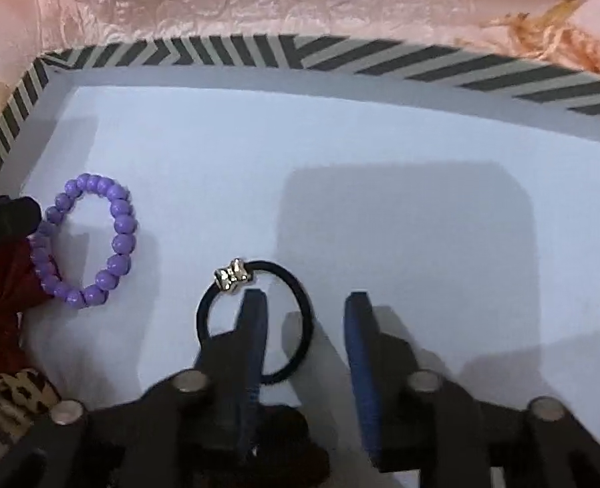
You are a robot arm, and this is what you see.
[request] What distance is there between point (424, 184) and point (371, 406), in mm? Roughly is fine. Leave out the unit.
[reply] 93
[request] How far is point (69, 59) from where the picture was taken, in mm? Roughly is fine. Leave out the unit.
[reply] 200
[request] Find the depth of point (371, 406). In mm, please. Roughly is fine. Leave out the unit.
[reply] 78
